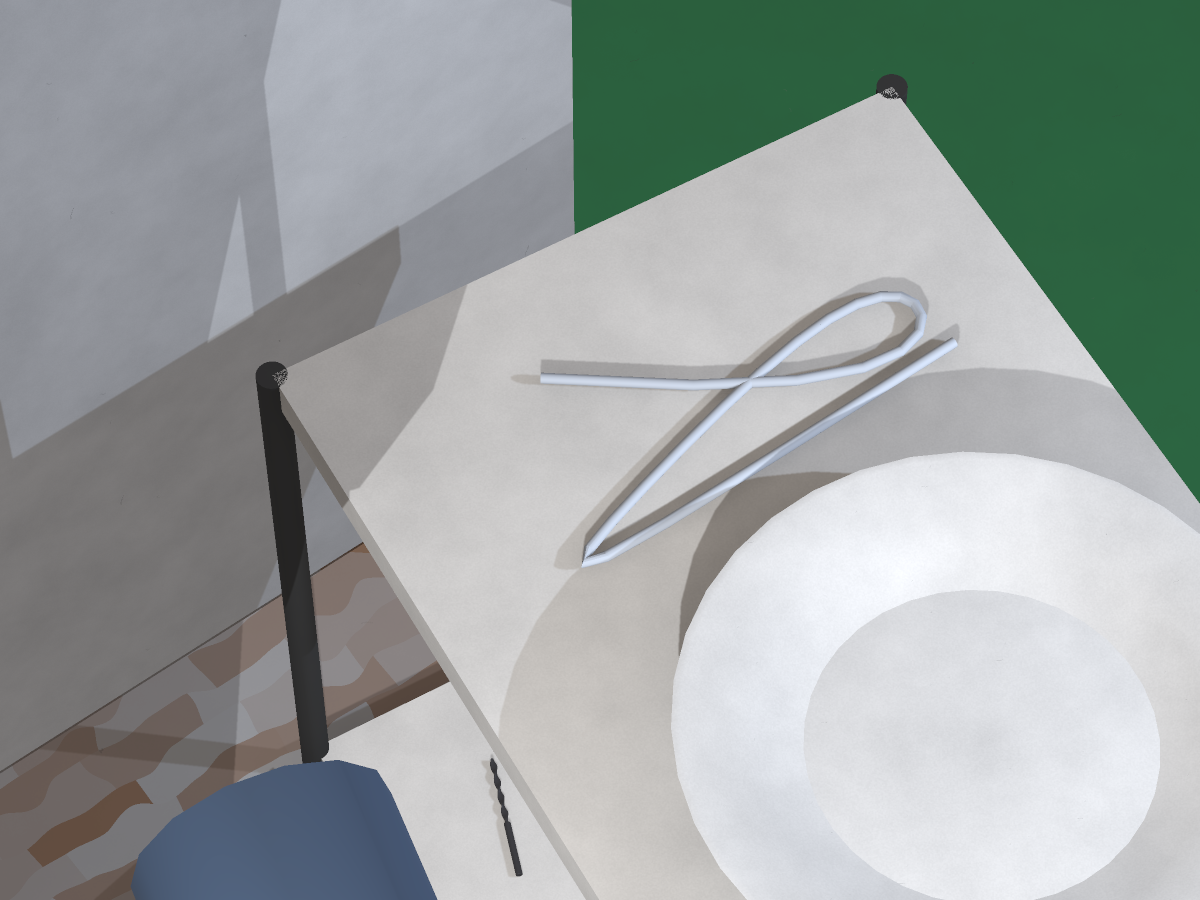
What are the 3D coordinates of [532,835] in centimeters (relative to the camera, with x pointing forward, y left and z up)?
(194.4, 2.8, -16.3)

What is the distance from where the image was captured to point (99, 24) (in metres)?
2.101

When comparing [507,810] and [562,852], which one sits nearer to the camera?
[562,852]

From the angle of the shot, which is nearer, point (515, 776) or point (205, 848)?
point (205, 848)

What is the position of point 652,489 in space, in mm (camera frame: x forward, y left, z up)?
(1690, -19, -14)

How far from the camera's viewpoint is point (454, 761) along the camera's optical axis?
196.3 cm

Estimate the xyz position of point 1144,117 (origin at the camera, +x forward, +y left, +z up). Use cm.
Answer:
(328.4, -38.8, 23.7)

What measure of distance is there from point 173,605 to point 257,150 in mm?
370

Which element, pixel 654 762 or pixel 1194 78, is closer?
pixel 654 762

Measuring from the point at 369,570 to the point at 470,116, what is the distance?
0.404 m

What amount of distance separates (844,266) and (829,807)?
23.2 cm

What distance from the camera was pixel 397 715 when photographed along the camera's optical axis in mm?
1974

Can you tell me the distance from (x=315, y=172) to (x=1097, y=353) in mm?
997

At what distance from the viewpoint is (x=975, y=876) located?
5.255ft

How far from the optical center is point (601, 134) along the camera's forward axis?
327.7 cm

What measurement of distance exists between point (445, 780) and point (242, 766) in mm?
91

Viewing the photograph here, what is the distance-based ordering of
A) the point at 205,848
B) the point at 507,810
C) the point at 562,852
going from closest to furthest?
the point at 205,848, the point at 562,852, the point at 507,810

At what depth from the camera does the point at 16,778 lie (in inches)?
77.87

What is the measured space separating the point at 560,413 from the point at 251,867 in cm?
39.6

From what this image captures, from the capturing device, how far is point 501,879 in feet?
6.342

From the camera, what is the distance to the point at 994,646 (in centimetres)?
165.0

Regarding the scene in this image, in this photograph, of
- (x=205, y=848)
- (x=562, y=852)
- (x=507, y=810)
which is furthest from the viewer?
(x=507, y=810)

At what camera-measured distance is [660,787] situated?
1625 mm
